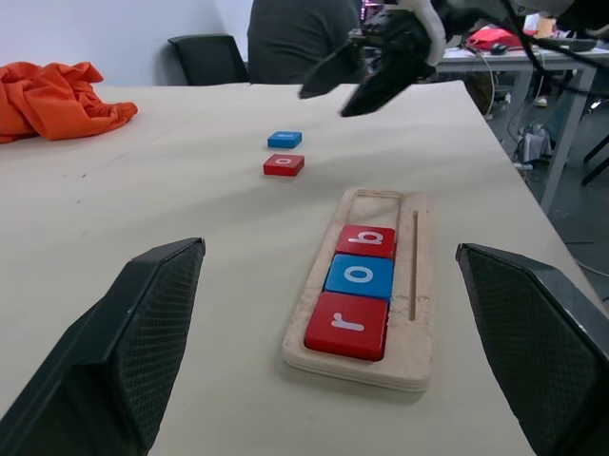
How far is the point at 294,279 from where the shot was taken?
0.211 m

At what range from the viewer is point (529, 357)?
0.232 feet

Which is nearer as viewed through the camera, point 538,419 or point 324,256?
point 538,419

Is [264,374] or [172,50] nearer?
[264,374]

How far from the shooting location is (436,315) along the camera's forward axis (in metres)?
0.180

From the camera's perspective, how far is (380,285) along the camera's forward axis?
0.179 metres

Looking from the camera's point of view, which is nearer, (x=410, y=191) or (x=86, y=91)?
(x=410, y=191)

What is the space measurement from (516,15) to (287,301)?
29.1 centimetres

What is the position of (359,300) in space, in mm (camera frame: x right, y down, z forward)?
(25, 32, 170)

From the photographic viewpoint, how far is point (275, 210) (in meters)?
0.284

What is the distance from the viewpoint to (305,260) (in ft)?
0.741

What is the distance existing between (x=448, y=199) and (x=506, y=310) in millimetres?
223

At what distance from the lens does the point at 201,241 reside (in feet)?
0.335

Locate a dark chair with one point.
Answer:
(206, 58)

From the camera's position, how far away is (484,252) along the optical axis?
9.1cm

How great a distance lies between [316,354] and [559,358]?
100mm

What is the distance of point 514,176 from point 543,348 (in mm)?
288

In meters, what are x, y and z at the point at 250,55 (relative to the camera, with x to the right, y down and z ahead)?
(-0.177, -0.588, 1.241)
